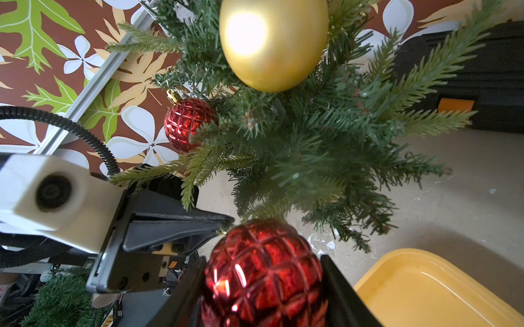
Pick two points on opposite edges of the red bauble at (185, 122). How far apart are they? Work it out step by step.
Actual span ≈ 4.9 cm
Edge pixels: (173, 145), (199, 99)
Span in the image = √((199 - 173)² + (145 - 99)²) = 53 px
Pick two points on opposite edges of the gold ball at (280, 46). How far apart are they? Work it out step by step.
Actual span ≈ 5.3 cm
Edge pixels: (222, 46), (325, 46)
Span in the image = 325 - 222 = 103 px
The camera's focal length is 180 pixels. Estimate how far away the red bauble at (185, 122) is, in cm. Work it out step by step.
Distance from the camera = focal length · actual span / span in the image = 180 · 4.9 / 53 = 16.6 cm
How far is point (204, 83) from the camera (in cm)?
17.1
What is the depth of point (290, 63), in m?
0.090
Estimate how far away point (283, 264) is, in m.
0.068
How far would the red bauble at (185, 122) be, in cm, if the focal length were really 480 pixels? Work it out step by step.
Distance from the camera = focal length · actual span / span in the image = 480 · 4.9 / 53 = 44.4 cm
